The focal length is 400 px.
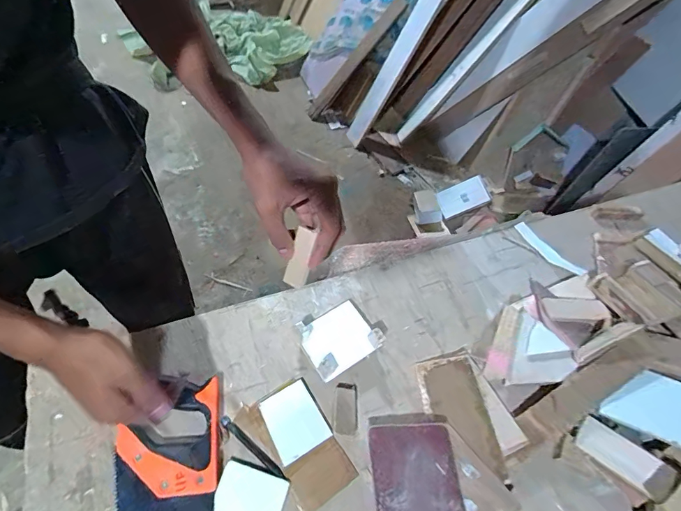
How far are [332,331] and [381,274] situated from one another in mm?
126

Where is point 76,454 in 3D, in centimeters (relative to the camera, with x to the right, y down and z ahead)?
(-30.4, 22.9, 43.2)

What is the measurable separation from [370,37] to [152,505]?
1.673m

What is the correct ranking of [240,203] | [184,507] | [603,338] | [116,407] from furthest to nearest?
[240,203]
[603,338]
[184,507]
[116,407]

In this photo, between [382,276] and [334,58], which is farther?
[334,58]

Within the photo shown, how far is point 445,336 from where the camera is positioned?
1.837ft

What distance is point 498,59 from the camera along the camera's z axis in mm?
1514

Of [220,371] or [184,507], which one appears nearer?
[184,507]

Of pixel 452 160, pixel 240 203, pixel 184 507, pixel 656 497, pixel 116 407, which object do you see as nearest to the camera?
pixel 116 407

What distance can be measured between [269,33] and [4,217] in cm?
189.2

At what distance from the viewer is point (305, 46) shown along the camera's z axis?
1.854 metres

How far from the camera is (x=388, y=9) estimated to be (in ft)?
5.059

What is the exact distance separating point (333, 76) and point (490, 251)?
4.536ft

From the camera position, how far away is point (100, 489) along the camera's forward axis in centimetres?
41.8

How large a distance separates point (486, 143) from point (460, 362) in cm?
123.6

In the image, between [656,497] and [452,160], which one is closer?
[656,497]

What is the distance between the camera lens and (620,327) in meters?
0.528

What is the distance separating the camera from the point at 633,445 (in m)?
0.482

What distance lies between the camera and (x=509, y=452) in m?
0.470

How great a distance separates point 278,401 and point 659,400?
0.436m

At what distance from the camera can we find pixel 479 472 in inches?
17.89

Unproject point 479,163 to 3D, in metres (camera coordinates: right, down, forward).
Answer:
(0.523, -0.353, 1.587)

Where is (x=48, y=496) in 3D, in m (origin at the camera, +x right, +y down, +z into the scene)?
(-0.321, 0.265, 0.409)
